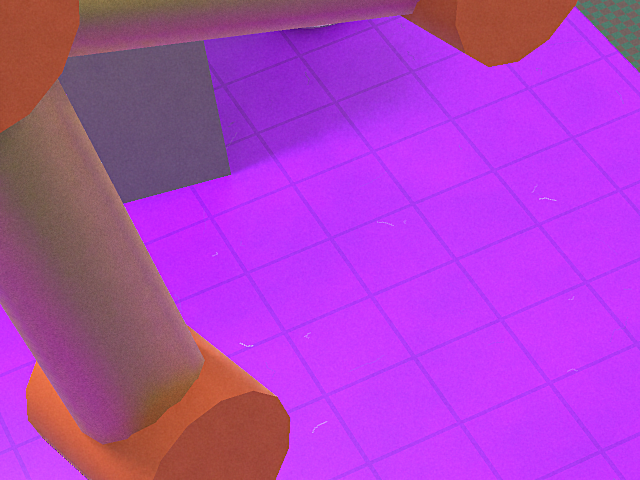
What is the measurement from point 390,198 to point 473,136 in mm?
72

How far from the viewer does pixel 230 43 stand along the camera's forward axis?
1.328 metres

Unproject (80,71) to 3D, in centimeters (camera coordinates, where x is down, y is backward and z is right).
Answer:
(-9.8, -115.2, -13.9)

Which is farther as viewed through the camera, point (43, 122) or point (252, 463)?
point (252, 463)

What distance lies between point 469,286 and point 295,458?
0.154m

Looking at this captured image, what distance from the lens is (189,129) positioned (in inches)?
47.34

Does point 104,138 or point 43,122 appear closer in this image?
point 43,122

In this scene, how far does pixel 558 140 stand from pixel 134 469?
464 millimetres

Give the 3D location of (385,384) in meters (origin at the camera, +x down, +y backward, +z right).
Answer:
(0.080, -1.099, 0.036)

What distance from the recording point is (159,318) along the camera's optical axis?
0.819 meters

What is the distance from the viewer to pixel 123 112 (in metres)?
1.181

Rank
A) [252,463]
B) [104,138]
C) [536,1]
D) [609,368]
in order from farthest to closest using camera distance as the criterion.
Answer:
1. [104,138]
2. [609,368]
3. [252,463]
4. [536,1]

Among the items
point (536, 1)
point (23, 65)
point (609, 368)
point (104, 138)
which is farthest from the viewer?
point (104, 138)

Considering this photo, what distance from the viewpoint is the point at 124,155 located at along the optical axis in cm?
120.3

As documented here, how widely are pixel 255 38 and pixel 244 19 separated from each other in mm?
586

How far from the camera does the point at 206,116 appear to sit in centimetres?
119.9

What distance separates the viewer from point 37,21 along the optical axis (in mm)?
672

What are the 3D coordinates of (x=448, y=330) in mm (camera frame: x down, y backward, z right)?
(51, -1122, 72)

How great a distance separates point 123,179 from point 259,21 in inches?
18.72

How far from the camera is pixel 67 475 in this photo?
1080 millimetres

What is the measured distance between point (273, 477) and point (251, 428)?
1.58 inches

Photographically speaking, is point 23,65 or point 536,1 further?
point 536,1

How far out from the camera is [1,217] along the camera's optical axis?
2.410ft
